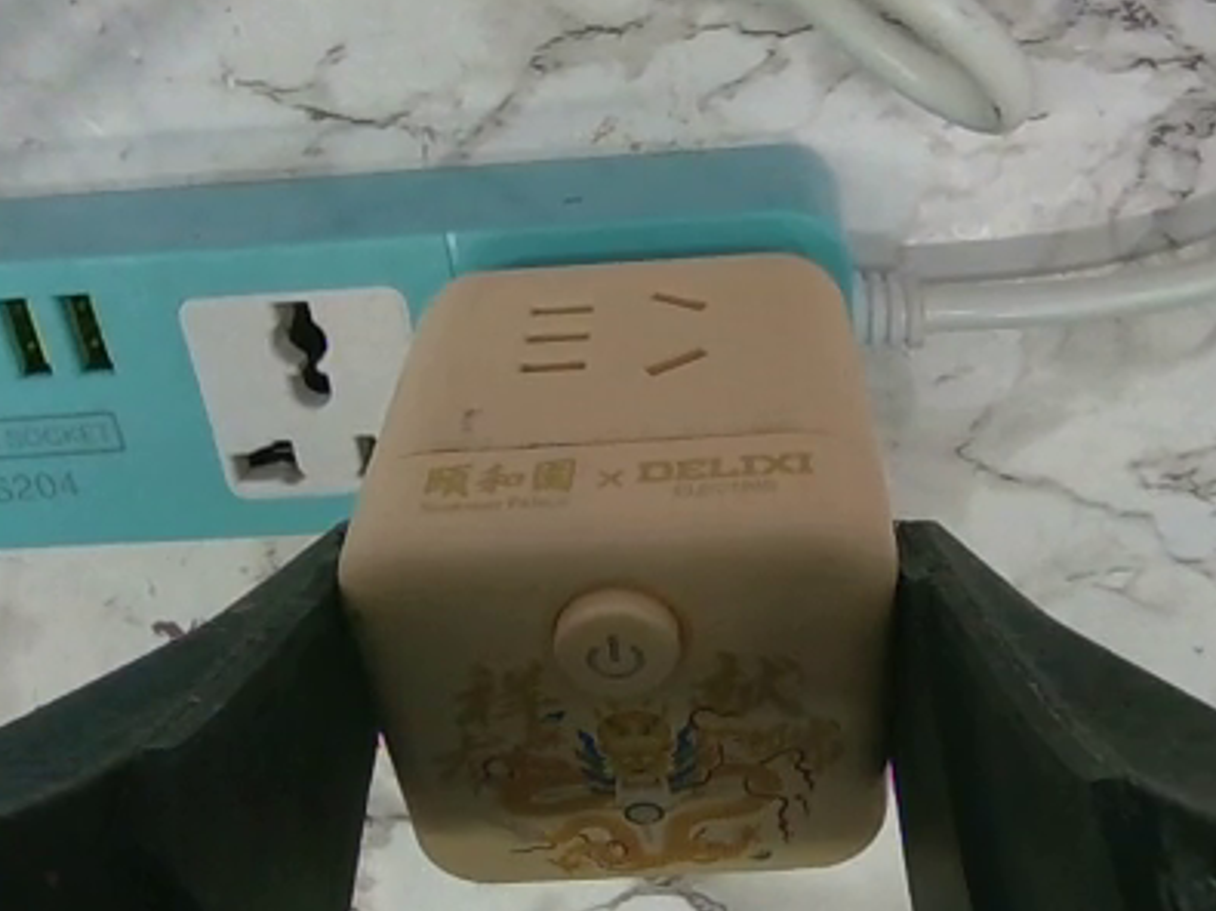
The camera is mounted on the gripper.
Q: I need to know whether the beige cube socket is too wide for fingers that open to 3.1 cm. Is it?
A: Yes
Q: quick one: in the image, would the blue adapter go down or up to get to the beige cube socket?
A: Down
Q: left or right: which way does the blue adapter go to reach the beige cube socket?
A: Right
Q: The blue adapter is fixed. To meet it, should the beige cube socket go farther from the camera or closer to the camera? Reply with one of those two words.
A: Farther
